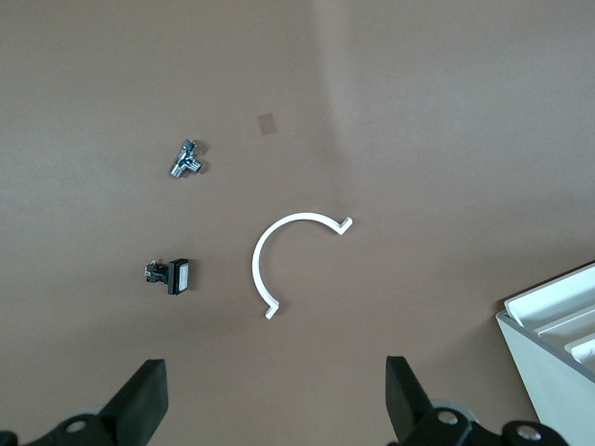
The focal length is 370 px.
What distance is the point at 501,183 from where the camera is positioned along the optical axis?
565mm

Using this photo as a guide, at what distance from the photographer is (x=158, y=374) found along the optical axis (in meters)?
0.144

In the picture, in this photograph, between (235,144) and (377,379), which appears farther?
(377,379)

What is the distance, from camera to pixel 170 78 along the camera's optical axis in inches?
21.72

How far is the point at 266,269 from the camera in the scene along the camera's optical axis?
582 millimetres

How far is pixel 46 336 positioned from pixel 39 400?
0.363 ft

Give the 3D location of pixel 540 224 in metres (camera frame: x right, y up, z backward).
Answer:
(0.379, -0.003, -0.572)

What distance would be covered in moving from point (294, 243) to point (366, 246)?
0.112 m

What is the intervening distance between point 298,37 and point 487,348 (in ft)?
1.860

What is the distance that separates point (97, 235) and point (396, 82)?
20.22 inches

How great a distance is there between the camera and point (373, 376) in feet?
1.967

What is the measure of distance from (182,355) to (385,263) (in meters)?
0.356

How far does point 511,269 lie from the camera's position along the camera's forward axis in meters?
0.580

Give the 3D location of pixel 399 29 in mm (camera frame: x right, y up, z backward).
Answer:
(150, 285, -542)

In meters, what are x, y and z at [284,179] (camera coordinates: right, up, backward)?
(-0.020, 0.066, -0.567)

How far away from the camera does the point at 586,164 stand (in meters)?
0.561

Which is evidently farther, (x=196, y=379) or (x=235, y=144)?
(x=196, y=379)

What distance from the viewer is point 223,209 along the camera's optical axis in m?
0.573

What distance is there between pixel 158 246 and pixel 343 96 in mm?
364

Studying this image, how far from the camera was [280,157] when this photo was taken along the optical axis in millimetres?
564
